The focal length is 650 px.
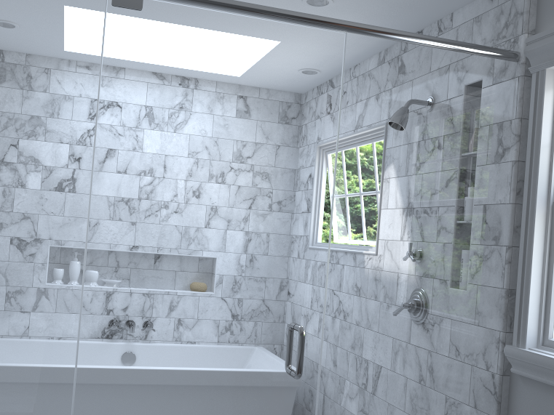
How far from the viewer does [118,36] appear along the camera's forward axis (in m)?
7.03

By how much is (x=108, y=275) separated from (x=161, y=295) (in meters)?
0.57

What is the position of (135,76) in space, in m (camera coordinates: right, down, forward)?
(-1.56, -1.44, 7.07)

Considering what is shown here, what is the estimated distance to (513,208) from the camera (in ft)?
8.13

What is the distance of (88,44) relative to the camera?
6.91 metres

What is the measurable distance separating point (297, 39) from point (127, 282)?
119 inches

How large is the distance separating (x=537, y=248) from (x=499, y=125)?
4017 mm

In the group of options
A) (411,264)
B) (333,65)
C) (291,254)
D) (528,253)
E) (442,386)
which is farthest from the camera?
(333,65)

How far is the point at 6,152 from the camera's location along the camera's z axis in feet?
21.0

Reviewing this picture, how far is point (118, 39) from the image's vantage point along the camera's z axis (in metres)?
7.02

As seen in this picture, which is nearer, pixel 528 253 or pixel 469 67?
pixel 528 253

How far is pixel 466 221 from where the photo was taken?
224 inches

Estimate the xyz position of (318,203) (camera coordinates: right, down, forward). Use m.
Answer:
(0.43, -0.04, 6.71)

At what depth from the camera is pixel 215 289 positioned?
621 centimetres

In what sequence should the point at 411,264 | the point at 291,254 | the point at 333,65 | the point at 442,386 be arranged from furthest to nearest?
1. the point at 333,65
2. the point at 291,254
3. the point at 411,264
4. the point at 442,386

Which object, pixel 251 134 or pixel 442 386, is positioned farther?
pixel 251 134

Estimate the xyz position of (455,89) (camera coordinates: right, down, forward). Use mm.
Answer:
(1730, -1144, 6411)

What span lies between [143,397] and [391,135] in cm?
342

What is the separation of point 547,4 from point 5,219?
5.18 metres

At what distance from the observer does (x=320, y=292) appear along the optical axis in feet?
19.9

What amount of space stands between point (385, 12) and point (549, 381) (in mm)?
1768

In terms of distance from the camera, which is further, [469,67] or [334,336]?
[469,67]

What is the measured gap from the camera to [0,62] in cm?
679
